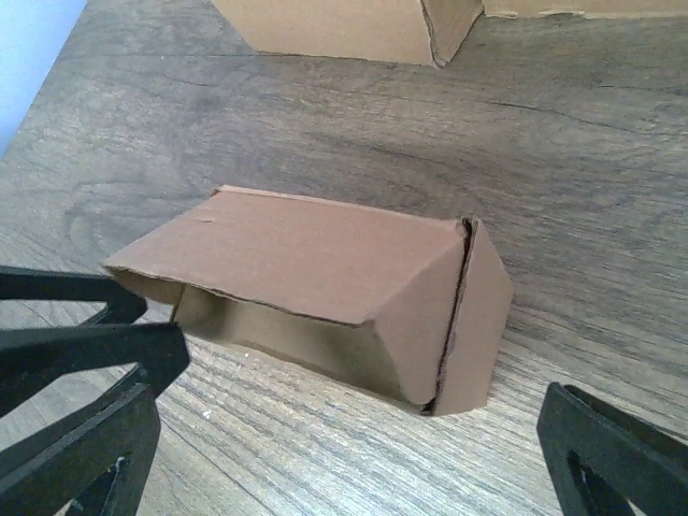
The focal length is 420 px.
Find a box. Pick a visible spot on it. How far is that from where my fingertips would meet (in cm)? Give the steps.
Where the fingertips would meet: at (348, 409), depth: about 9.5 cm
Box: at (383, 301), depth: about 10.1 cm
Forward = object depth - fingertip depth = 10.1 - 9.5 = 0.6 cm
Right of the fingertips: about 0.8 cm
Down from the fingertips: about -2.4 cm
Total distance = sqrt(forward^2 + right^2 + down^2) = sqrt(0.6^2 + 0.8^2 + (-2.4)^2) = 2.6 cm
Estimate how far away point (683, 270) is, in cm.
18.2
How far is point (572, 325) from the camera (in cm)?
19.4
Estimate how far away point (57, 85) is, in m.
0.53
